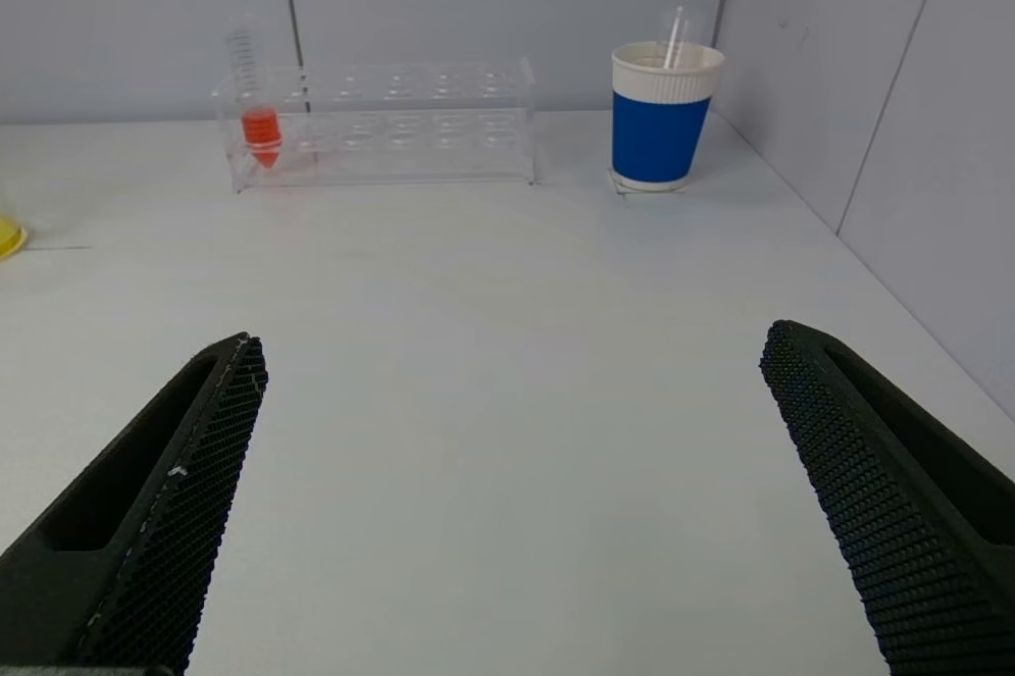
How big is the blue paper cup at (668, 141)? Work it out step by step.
Real span ≈ 8.8 cm
Edges: (668, 68), (668, 190)
Span in the image = 190 − 68 = 122 px
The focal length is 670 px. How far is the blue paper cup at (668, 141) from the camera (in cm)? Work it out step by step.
Distance from the camera = focal length × real span / span in the image = 670 × 8.8 / 122 = 48.3 cm
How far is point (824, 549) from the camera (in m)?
0.25
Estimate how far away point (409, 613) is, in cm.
23.6
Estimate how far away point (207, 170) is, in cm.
55.7
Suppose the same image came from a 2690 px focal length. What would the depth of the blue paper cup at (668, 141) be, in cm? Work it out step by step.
Distance from the camera = focal length × real span / span in the image = 2690 × 8.8 / 122 = 194.0 cm
